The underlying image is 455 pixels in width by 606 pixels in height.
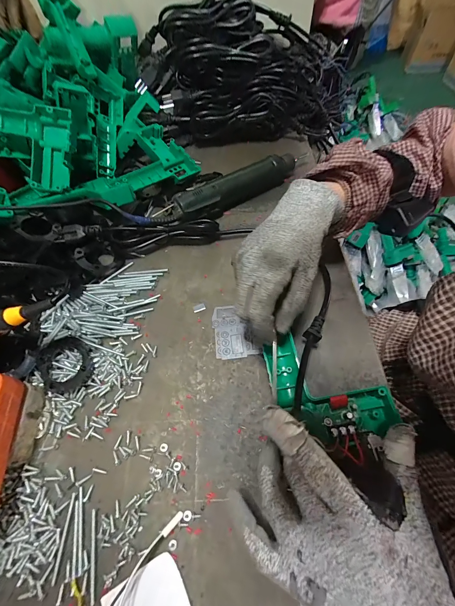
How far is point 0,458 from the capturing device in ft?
0.742

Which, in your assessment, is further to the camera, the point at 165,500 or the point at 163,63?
the point at 163,63

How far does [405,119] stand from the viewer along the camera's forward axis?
5.420 feet

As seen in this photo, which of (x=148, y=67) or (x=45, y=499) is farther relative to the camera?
(x=148, y=67)

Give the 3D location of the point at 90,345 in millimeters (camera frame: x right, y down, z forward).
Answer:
(-159, 50, 311)

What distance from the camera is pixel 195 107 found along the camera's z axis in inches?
18.62

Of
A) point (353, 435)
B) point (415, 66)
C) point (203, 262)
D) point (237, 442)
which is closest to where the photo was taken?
point (353, 435)

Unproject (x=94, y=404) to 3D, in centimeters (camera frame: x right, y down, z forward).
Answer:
(-14.2, 10.9, 28.6)

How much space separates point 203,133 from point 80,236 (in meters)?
0.307

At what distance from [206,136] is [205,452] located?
520 mm

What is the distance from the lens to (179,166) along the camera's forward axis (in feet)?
1.571

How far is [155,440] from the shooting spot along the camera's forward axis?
0.267 metres

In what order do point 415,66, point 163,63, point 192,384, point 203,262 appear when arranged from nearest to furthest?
point 192,384 < point 203,262 < point 163,63 < point 415,66

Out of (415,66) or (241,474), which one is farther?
(415,66)

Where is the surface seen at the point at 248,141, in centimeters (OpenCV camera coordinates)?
(4.0, -31.3, 51.9)

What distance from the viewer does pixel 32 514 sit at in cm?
23.9

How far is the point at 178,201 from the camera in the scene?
1.265ft

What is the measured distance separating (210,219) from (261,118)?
0.775 feet

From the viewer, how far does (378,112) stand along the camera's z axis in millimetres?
1573

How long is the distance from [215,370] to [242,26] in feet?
1.899

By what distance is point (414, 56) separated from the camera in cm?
177.1

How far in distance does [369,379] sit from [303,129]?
0.465 m

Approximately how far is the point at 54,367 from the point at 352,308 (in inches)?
13.91
